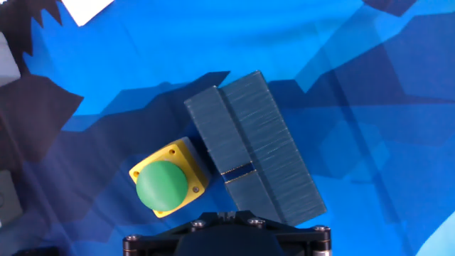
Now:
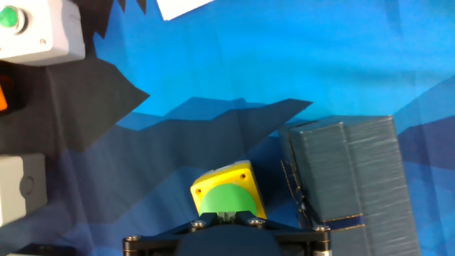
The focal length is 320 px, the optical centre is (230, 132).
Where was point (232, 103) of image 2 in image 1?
[158, 88]
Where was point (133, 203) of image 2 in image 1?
[94, 197]
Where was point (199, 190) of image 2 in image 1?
[137, 173]
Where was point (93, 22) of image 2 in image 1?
[19, 43]
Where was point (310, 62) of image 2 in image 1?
[218, 35]
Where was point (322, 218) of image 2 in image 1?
[219, 172]
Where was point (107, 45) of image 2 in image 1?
[37, 61]
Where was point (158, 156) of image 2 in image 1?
[106, 150]
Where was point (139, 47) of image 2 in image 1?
[64, 55]
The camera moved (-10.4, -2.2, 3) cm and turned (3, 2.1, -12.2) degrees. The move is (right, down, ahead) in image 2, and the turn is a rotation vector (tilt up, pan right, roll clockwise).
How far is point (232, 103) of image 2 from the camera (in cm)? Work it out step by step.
Match in image 1: (158, 88)
Lens distortion: small
With the camera's turn undone = (158, 88) rotated by (-3, -2.1, 12.2) degrees = (155, 89)
Shift in x = 155 − 232 = -77 px
Pixels from centre = 155 − 230 = -75 px
Depth = (focal length × move right − pixels from centre × move ahead) ÷ shift = (320 × (-10.4) − (-75) × 3) ÷ (-77) = (-3328 − (-225)) ÷ (-77) = -3103 ÷ (-77) = 40.3 cm
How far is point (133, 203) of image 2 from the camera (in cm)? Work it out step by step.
Match in image 1: (94, 197)
Lens distortion: small
With the camera's turn undone = (94, 197) rotated by (-3, -2.1, 12.2) degrees = (66, 183)
Shift in x = 66 − 133 = -67 px
Pixels from centre = 66 − 230 = -164 px
Depth = (focal length × move right − pixels from centre × move ahead) ÷ shift = (320 × (-10.4) − (-164) × 3) ÷ (-67) = (-3328 − (-492)) ÷ (-67) = -2836 ÷ (-67) = 42.3 cm
